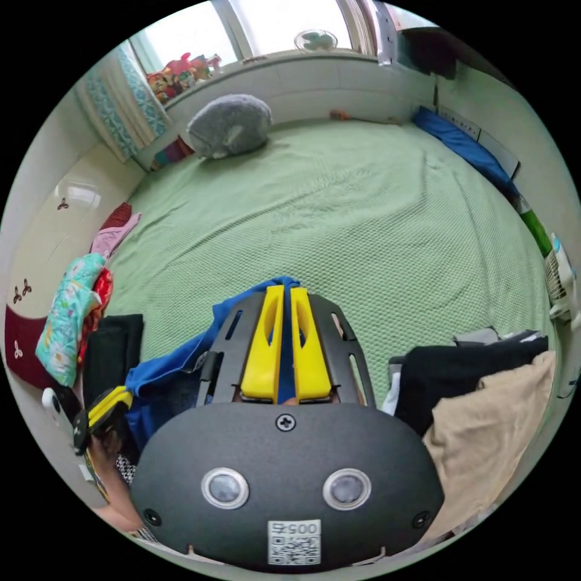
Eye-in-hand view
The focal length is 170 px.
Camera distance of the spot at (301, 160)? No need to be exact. 0.51 m
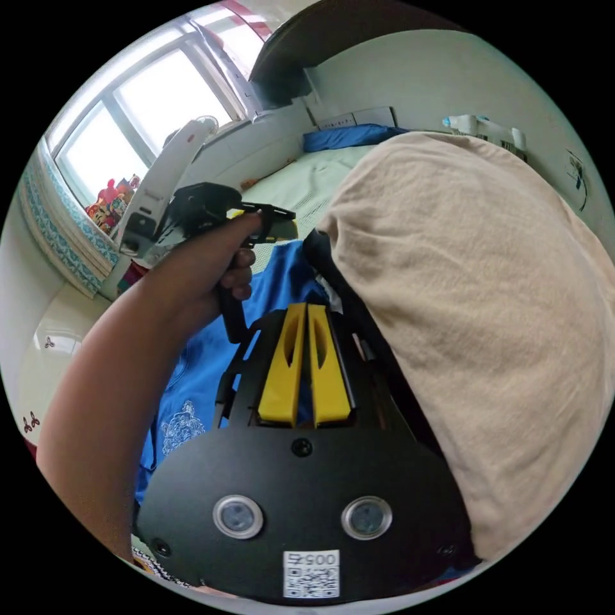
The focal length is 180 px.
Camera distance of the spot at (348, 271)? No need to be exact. 0.11 m
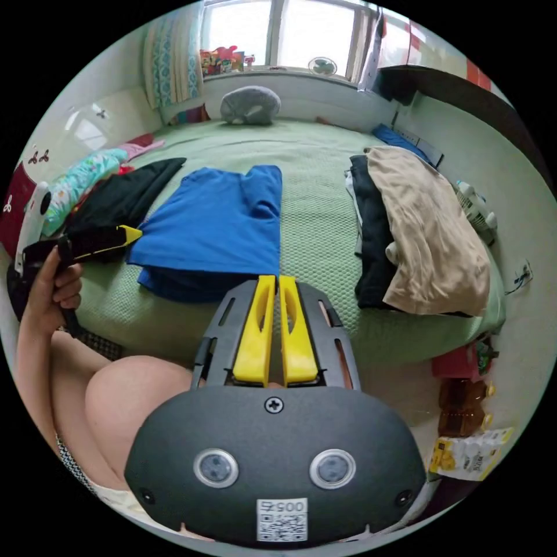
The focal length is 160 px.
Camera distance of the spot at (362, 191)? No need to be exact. 0.31 m
